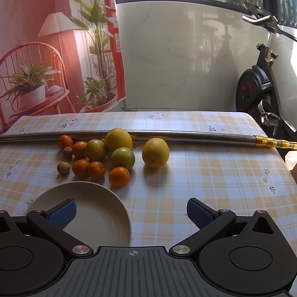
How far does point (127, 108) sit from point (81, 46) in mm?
736

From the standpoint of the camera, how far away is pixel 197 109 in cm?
150.0

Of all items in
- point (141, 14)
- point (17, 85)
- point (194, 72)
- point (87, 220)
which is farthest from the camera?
point (194, 72)

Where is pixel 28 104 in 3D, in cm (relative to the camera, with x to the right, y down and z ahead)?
(-57.7, -22.8, 66.5)

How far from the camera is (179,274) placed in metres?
0.043

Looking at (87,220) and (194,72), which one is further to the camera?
(194,72)

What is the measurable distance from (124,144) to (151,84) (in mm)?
1151

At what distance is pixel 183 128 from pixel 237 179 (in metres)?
0.198

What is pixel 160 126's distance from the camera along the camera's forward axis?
18.07 inches

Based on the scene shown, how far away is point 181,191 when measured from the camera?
296 mm

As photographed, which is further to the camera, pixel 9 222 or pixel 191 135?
pixel 191 135

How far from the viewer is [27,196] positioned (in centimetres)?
28.1

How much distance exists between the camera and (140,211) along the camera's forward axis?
0.267 meters

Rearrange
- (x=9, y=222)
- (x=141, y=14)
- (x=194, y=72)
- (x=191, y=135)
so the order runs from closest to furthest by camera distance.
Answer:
(x=9, y=222)
(x=191, y=135)
(x=141, y=14)
(x=194, y=72)

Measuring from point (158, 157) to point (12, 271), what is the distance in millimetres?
297

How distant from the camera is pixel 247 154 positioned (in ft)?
1.193

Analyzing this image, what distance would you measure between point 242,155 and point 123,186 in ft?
0.925

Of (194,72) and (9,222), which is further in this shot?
(194,72)

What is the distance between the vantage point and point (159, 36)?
1115 mm

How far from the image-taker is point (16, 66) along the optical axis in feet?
1.750

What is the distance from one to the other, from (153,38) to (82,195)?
50.21 inches

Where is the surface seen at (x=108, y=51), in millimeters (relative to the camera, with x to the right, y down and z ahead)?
(-248, -647, 985)

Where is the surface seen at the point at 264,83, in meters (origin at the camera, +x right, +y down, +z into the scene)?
(0.732, -0.415, 0.824)
